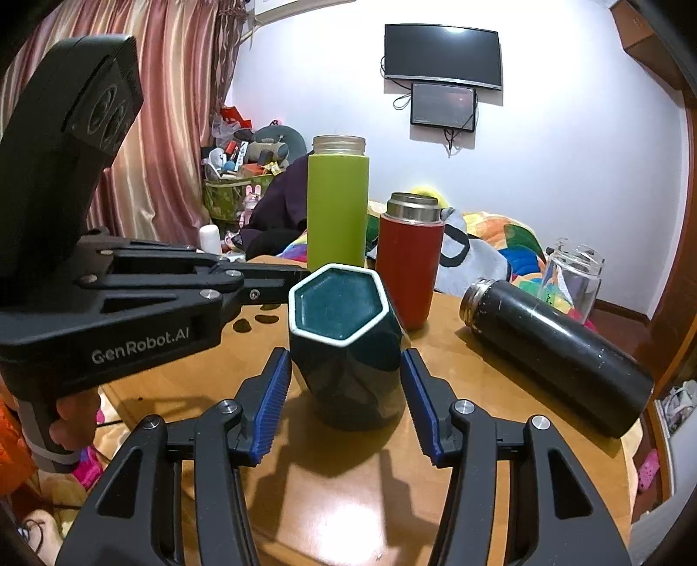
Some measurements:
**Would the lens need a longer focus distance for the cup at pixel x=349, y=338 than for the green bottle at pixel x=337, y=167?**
no

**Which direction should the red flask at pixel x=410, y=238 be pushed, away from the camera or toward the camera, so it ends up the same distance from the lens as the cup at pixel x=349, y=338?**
toward the camera

